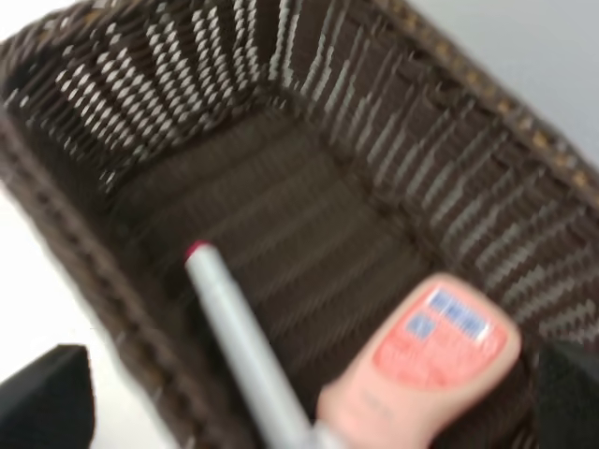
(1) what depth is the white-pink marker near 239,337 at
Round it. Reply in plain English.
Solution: Looking through the camera, the white-pink marker near 239,337 is about 25 cm away.
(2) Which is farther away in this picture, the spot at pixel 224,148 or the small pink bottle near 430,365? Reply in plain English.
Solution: In terms of distance to the camera, between the spot at pixel 224,148 and the small pink bottle near 430,365 the larger belongs to the spot at pixel 224,148.
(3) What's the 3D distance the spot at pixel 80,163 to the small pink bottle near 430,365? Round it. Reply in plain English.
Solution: The spot at pixel 80,163 and the small pink bottle near 430,365 are 18 cm apart.
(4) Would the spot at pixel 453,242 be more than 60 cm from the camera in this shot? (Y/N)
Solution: N
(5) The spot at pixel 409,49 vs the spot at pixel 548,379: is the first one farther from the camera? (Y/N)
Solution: Y
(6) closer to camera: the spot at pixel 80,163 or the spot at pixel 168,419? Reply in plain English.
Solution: From the camera's viewpoint, the closer of the spot at pixel 80,163 and the spot at pixel 168,419 is the spot at pixel 168,419.
